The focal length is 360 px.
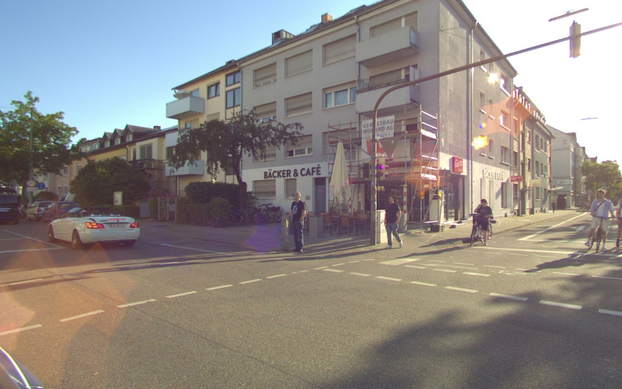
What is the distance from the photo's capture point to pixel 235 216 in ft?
63.9

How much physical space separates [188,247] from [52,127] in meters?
27.2

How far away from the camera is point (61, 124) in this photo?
31.4 metres

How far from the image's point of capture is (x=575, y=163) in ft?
258

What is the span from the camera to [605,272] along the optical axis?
7506mm

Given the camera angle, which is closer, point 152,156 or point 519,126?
point 519,126

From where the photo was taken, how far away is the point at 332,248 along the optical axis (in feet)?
37.6

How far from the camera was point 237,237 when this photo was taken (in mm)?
14028

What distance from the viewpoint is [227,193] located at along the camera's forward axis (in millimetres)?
22683

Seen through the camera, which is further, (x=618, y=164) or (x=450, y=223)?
(x=618, y=164)

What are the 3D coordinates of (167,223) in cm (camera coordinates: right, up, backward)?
(-851, -167, -2100)

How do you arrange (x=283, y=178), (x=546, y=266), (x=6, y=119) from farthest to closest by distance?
(x=6, y=119)
(x=283, y=178)
(x=546, y=266)

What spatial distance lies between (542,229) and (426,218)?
22.2 ft

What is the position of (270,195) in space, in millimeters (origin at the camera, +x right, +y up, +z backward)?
(-3021, -72, -26562)

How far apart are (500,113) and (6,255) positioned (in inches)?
1188

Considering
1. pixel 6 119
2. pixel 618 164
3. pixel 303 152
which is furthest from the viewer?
pixel 618 164

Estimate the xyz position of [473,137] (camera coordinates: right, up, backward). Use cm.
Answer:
(1015, 344, -2261)

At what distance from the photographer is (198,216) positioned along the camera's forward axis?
19.8 meters

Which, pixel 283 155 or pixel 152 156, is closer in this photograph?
pixel 283 155

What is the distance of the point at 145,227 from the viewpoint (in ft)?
36.9

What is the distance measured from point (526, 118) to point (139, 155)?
135ft

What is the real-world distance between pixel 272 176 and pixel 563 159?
2808 inches

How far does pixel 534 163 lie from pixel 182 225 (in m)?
37.1
